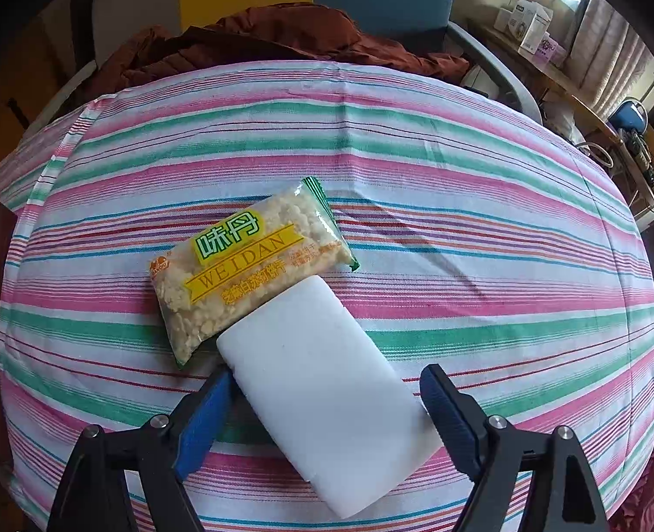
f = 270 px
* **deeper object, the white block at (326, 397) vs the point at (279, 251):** point at (279, 251)
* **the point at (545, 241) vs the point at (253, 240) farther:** point at (545, 241)
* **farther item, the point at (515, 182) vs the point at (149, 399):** point at (515, 182)
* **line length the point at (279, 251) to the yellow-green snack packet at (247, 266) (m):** 0.016
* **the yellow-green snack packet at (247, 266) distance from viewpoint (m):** 0.116
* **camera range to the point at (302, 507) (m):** 0.088
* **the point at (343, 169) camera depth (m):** 0.166
